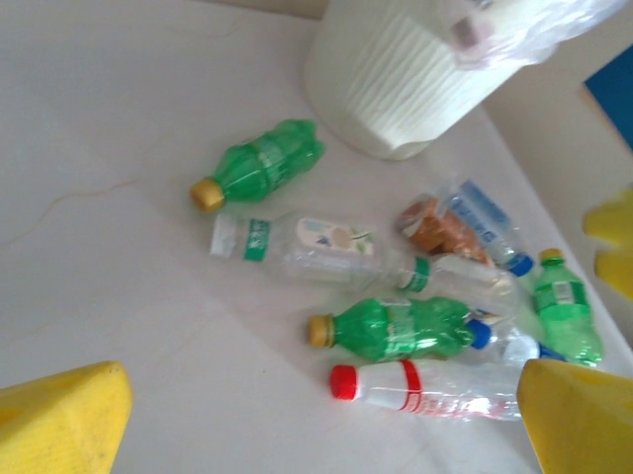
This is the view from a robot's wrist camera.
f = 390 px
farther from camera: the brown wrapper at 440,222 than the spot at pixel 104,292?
yes
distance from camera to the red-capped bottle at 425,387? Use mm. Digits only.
351
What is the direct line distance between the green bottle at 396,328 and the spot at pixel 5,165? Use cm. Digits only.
36.9
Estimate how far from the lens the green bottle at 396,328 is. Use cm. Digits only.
35.5
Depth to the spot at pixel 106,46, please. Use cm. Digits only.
42.9
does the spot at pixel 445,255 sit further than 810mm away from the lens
no
